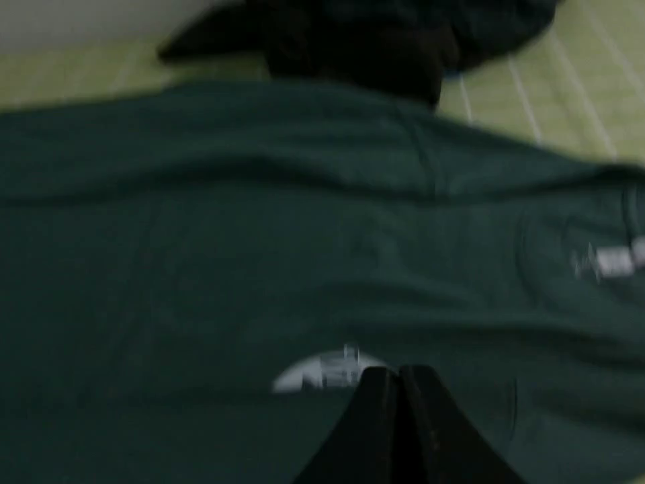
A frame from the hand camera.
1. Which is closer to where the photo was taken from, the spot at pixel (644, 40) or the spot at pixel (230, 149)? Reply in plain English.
Pretty sure it's the spot at pixel (230, 149).
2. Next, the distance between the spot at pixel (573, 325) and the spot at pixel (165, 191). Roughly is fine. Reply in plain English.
They're about 315 mm apart.
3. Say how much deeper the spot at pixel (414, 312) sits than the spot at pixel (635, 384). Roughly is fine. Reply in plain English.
The gap is 58 mm.
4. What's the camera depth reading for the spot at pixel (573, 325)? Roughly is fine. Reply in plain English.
Close to 344 mm.
